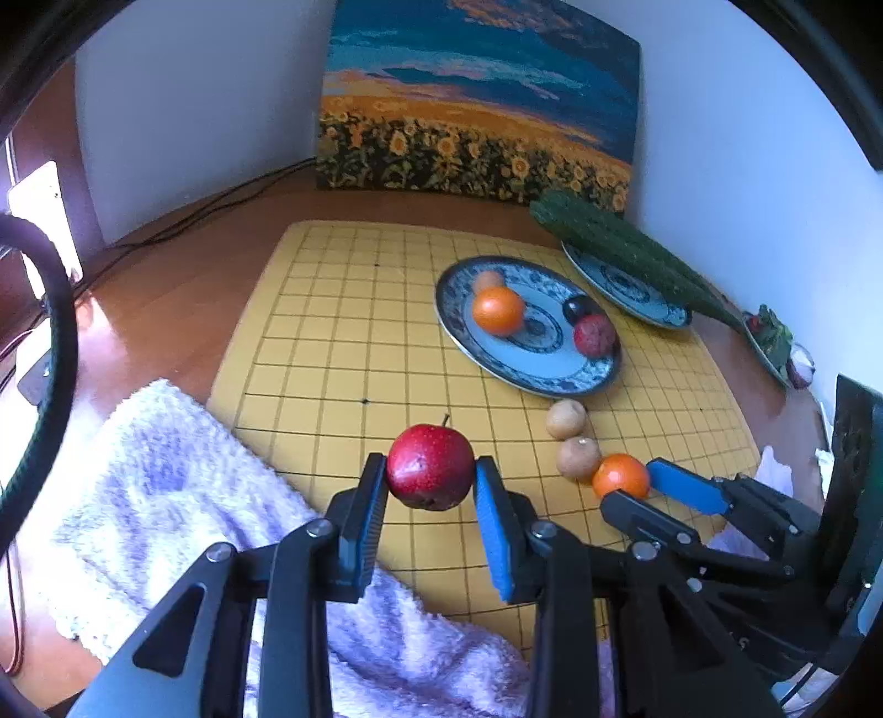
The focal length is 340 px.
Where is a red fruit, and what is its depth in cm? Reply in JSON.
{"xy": [430, 462], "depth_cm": 10.5}
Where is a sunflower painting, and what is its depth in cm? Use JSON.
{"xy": [507, 100], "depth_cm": 33.7}
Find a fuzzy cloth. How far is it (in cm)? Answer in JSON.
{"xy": [170, 484], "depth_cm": 12.0}
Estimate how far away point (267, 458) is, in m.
0.15
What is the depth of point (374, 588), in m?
0.12
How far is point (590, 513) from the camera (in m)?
0.16
